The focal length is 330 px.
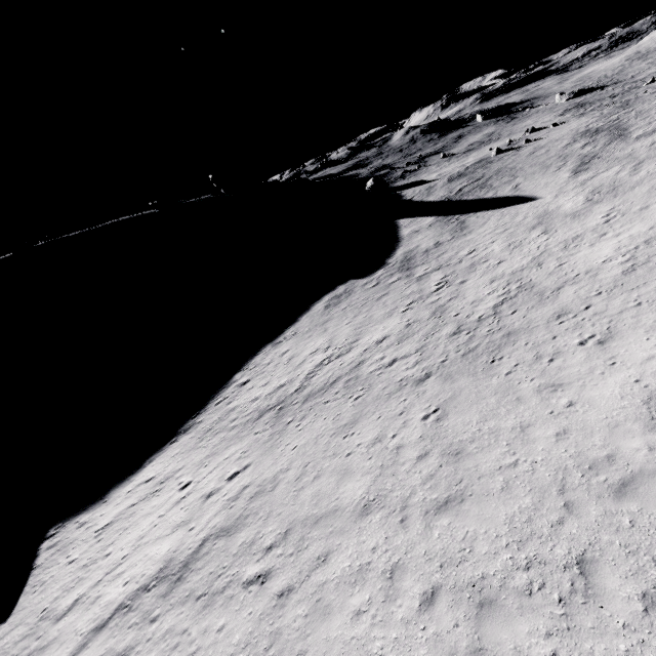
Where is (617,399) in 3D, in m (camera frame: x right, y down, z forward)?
(8.64, 2.13, 9.79)

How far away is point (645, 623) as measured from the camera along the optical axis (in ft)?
18.9

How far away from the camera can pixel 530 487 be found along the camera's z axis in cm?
866

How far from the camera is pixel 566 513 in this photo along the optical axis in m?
7.79

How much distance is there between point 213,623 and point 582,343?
15.6 meters

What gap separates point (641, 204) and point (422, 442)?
72.5 ft

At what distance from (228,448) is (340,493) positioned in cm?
912

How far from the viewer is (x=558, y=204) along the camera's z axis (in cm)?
2811

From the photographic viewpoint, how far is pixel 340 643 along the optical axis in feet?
24.9

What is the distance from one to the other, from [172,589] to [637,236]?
27.1 metres

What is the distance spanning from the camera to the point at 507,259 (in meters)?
23.1

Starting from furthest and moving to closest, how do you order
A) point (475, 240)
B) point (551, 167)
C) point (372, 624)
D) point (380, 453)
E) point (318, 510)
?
point (551, 167) → point (475, 240) → point (380, 453) → point (318, 510) → point (372, 624)

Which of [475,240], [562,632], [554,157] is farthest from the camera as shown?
[554,157]

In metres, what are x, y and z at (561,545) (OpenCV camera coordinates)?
(5.17, 4.83, 7.27)

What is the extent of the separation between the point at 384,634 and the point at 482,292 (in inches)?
703

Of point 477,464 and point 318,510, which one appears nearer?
point 477,464

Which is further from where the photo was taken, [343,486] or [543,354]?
[543,354]

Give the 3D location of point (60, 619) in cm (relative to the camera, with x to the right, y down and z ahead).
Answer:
(-1063, 1161, 1305)

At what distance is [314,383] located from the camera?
1967 cm

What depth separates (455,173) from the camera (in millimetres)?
53469

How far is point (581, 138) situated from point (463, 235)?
76.3ft

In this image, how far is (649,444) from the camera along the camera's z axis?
830 cm

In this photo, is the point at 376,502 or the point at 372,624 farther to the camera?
the point at 376,502
